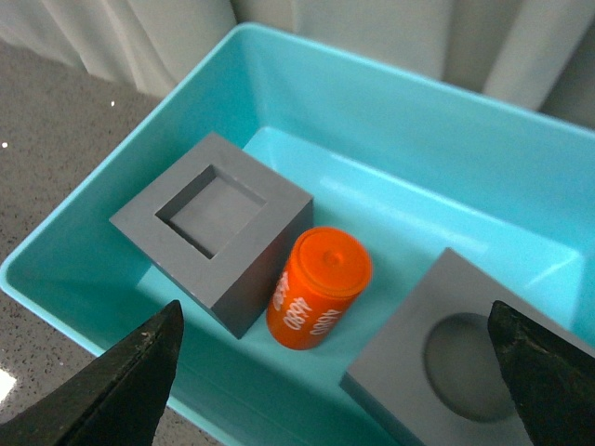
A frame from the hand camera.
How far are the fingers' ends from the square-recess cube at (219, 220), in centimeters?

The fingertips are 14.7 centimeters from the square-recess cube at (219, 220).

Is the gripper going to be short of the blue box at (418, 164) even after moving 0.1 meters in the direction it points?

yes

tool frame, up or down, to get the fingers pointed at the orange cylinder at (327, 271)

In the gripper's own frame, pointing straight at the orange cylinder at (327, 271) requires the gripper to move down.

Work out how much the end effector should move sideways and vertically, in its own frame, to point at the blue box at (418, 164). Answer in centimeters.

The alignment correction needed for the blue box at (418, 164) in the end effector's frame is 8.8 centimeters right and 3.6 centimeters down.

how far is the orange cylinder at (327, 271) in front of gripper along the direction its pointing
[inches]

Around 2.8 inches to go.

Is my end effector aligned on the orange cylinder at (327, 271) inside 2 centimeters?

no

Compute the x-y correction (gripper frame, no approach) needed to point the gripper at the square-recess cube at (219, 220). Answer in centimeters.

In the gripper frame, pointing the fingers straight at the square-recess cube at (219, 220) calls for a shift of 5.8 centimeters left and 4.3 centimeters down.

